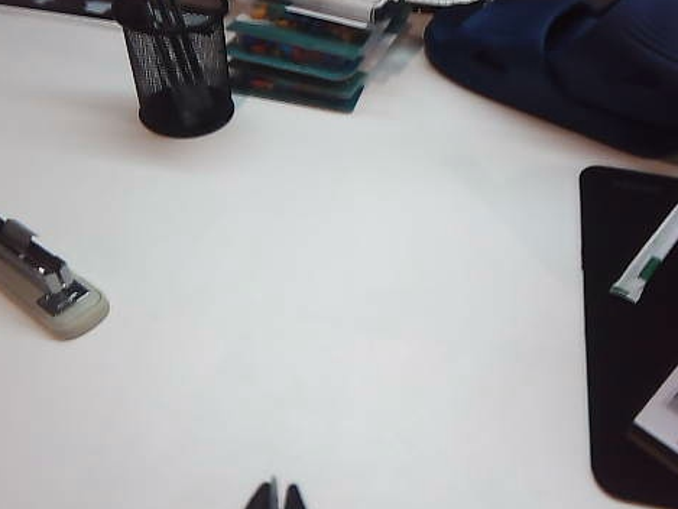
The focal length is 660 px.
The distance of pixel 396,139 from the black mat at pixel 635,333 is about 9.9 inches.
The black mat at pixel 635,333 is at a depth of 16.5 inches.
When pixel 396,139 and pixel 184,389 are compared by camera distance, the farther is pixel 396,139.
